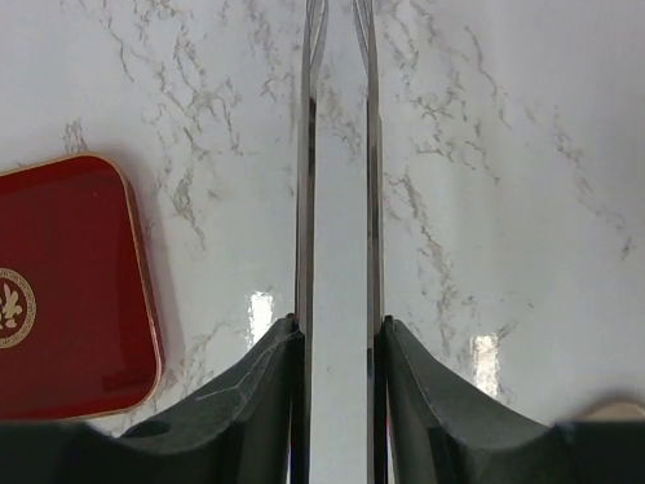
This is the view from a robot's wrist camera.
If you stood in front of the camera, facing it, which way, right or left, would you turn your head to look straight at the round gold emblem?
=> right
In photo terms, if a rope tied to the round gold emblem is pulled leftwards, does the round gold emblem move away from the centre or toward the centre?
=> away from the centre
